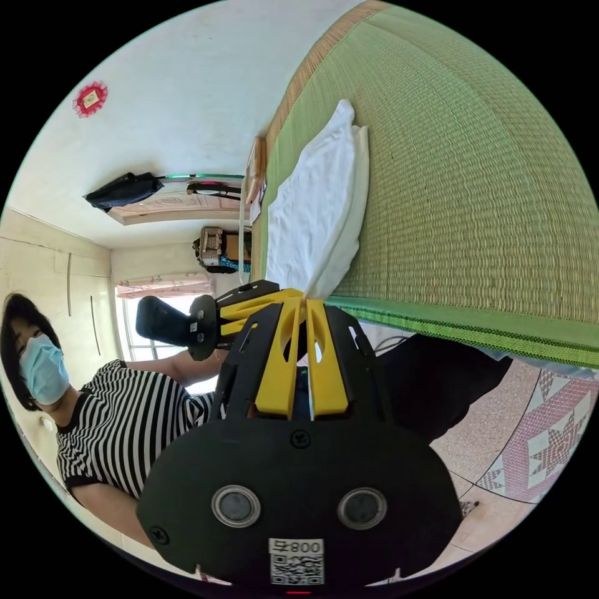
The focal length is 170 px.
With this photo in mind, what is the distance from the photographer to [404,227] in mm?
175

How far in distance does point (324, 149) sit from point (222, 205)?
6.862 ft

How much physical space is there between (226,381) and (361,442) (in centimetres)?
5.7

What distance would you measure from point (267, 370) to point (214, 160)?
160.7 centimetres

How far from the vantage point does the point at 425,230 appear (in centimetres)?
14.9

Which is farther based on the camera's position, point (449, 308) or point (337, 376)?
point (449, 308)

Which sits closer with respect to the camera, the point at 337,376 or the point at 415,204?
the point at 337,376

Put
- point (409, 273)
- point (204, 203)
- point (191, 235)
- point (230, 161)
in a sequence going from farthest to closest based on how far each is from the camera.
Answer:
point (191, 235), point (204, 203), point (230, 161), point (409, 273)

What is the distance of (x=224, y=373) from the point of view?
0.228 ft

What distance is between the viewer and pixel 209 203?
5.669 ft

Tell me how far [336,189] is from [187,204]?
2230 millimetres

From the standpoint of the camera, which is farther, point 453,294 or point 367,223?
point 367,223

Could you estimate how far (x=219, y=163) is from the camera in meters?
1.033

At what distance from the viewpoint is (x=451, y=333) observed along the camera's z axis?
128 millimetres

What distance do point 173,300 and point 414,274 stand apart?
3.748 meters

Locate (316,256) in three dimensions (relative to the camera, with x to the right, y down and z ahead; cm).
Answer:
(3.0, -10.0, 35.8)

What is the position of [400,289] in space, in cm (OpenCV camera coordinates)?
(11.7, -1.8, 18.7)

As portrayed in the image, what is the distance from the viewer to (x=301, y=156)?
1.297 ft

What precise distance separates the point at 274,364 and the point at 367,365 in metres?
0.042

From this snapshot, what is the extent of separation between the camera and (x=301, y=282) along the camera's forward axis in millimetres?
427

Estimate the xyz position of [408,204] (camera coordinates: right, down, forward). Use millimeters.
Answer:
(127, -118, 164)

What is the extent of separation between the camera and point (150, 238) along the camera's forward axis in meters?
2.226

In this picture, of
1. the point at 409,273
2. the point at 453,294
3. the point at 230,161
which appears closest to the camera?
the point at 453,294
